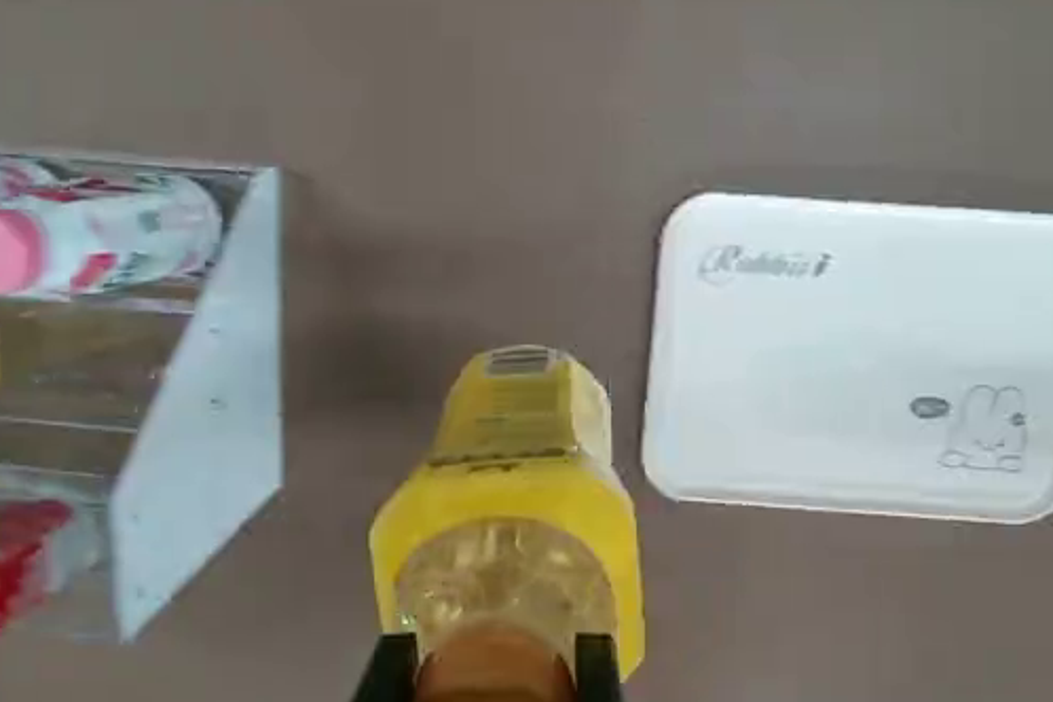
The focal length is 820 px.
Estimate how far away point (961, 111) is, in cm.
53.1
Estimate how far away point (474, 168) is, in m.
0.558
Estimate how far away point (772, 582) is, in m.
0.621
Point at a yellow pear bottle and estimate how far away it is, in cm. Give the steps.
Pixel: (504, 548)
Endpoints: (379, 608), (637, 561)
Size in pixels = √((637 − 379)² + (608 − 561)²) = 262 px
Physical size ≈ 5.8 cm
Depth = focal length × physical size / size in pixels = 820 × 5.8 / 262 = 18.2 cm
